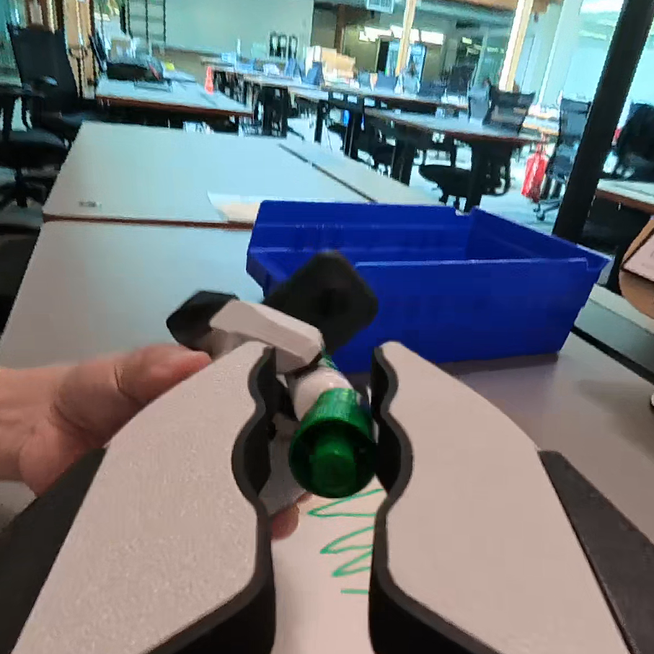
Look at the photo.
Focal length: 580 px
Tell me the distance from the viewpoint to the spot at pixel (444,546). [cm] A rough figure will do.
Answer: ~7 cm
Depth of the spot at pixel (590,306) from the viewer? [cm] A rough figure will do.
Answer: ~77 cm
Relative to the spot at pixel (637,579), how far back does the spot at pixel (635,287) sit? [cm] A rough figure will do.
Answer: ~42 cm
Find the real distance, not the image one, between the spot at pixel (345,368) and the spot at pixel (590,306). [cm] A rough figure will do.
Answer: ~44 cm
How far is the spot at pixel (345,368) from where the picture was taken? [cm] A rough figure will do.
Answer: ~49 cm
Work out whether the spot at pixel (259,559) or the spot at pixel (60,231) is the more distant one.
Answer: the spot at pixel (60,231)
